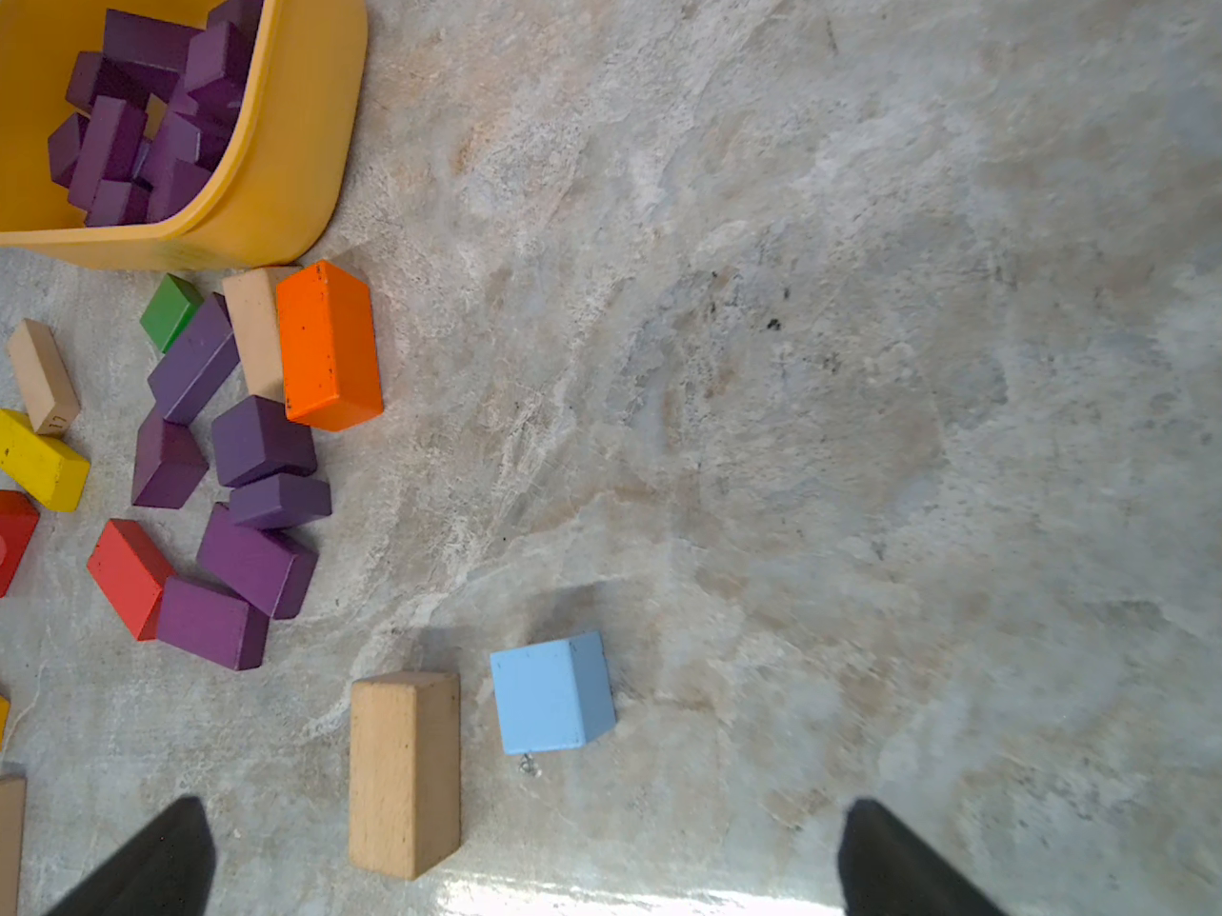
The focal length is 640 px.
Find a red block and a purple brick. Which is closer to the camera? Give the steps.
Red block: pixel (127, 566), depth ≈ 35.4 cm
Purple brick: pixel (260, 561), depth ≈ 31.1 cm
Comparison: 31.1 < 35.4
Answer: purple brick
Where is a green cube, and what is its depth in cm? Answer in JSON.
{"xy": [177, 299], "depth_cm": 36.4}
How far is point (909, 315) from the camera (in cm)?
21.8
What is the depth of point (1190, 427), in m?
0.184
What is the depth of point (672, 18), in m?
0.270
